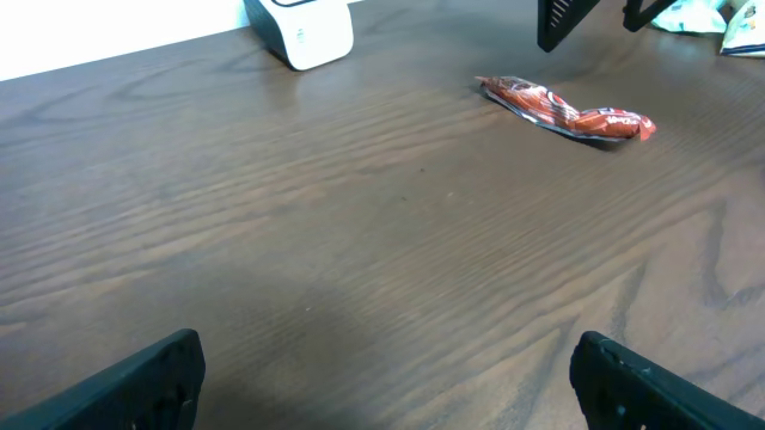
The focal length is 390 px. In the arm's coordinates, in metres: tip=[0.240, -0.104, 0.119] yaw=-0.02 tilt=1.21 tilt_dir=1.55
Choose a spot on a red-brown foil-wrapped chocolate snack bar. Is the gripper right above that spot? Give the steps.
Red-brown foil-wrapped chocolate snack bar: at (604, 124)
Going straight down, the gripper lands: below the image
Offset right in the image ≈ 0.200 m
Offset up in the image ≈ 0.262 m
Image right, in the arm's axes = (cos(yaw), sin(yaw)) = (cos(-0.02), sin(-0.02)) = (1.000, -0.020)
Image up, in the arm's axes = (-sin(yaw), cos(yaw)) = (0.020, 1.000)
Move = offset right × image right + offset up × image up = 0.200 × (1.000, -0.020) + 0.262 × (0.020, 1.000) = (0.205, 0.258) m
Goal = tip + move = (0.240, -0.104) + (0.205, 0.258) = (0.445, 0.154) m
Length of the move = √(0.205² + 0.258²) = 0.330 m
Lined up (within 0.02 m)? 0.330 ≥ 0.02, so no
